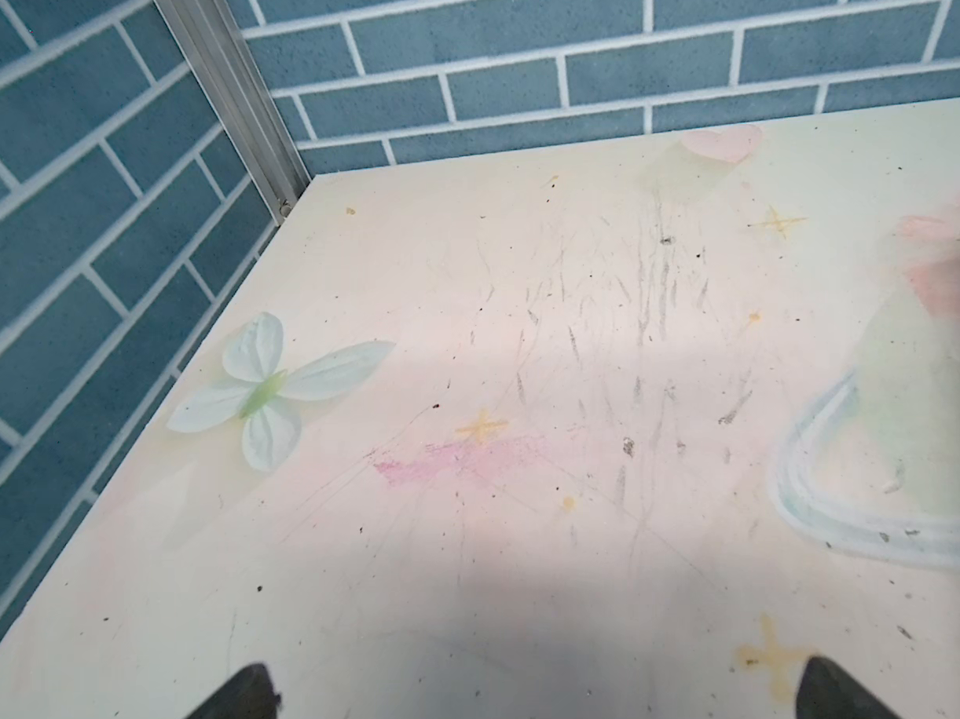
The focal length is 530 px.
Which side of the image centre is crowded by the pink heart, right or left?
right
Does the right half of the photo contain less or more of the pink heart than the left half?
more
If a banner gradually covered the image from the top down, which of the pink heart or the yellow cross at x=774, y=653 would be hidden first?
the pink heart
If a scanner read this picture from top to bottom, which of the pink heart or the yellow cross would get scanned first?
the pink heart
Would the test x < width / 2 evaluate to true for the yellow cross?
no
If the yellow cross slid a bit leftward in the camera's view, would the room between it and the gripper become smaller or larger?
smaller
